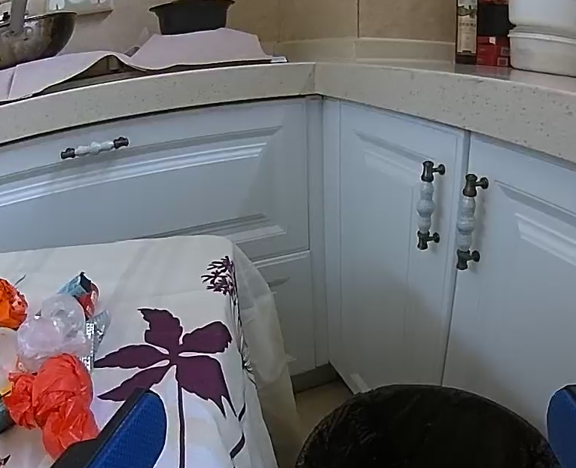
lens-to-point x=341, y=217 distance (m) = 0.866
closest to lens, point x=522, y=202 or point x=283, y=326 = point x=522, y=202
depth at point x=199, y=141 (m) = 0.799
